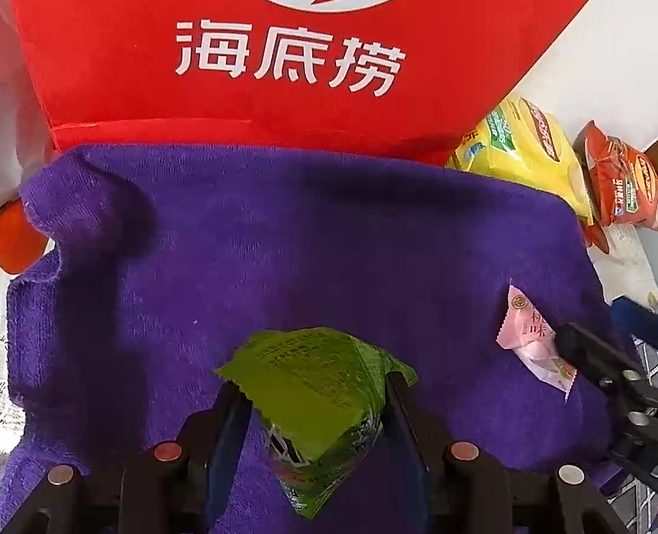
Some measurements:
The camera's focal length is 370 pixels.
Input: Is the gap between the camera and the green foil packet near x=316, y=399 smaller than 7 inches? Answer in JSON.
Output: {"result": true}
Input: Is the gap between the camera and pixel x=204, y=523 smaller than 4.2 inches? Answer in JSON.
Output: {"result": true}
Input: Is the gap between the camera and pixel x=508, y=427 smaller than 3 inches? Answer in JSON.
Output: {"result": false}
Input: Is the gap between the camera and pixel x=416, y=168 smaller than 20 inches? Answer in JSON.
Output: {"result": true}
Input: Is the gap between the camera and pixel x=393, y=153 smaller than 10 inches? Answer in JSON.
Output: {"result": true}
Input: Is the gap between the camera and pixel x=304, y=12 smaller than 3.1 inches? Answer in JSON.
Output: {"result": false}
